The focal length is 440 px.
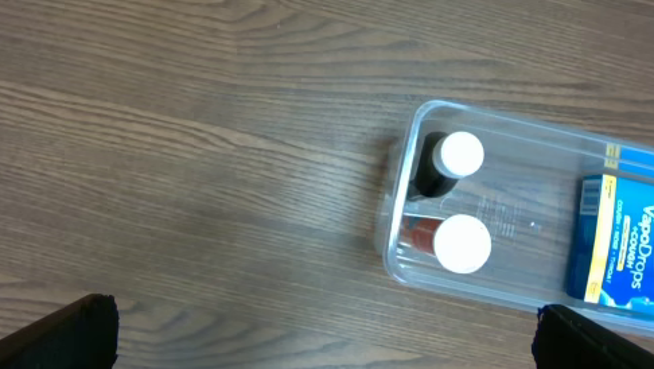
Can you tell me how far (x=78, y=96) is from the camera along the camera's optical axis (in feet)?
1.236

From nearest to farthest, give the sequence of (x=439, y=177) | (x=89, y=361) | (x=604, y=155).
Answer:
1. (x=89, y=361)
2. (x=439, y=177)
3. (x=604, y=155)

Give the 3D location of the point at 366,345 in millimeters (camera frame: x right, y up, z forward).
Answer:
(35, -140, 388)

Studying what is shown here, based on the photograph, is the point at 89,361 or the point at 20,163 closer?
the point at 89,361

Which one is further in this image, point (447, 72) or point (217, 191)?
point (447, 72)

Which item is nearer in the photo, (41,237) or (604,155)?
(604,155)

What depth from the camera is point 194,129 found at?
385mm

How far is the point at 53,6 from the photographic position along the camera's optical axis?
379 mm

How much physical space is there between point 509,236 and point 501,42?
0.186 metres

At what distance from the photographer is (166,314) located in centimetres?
37.3

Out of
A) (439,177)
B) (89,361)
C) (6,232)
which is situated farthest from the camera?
(6,232)

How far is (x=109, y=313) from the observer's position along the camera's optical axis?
0.312 feet

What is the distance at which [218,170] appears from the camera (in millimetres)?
385

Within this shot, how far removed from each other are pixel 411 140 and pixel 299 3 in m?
0.191

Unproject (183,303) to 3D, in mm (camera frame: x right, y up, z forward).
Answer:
(-122, -101, 375)

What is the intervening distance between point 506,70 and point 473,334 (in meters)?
0.249

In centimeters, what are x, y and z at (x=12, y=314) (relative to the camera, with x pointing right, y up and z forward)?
(-25.9, -10.7, 36.1)

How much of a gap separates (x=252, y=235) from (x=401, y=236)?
128mm

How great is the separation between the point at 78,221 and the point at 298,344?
0.214 m

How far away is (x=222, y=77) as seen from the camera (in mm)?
390

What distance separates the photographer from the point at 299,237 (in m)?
0.388

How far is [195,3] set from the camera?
392 mm

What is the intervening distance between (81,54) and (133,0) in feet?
0.221
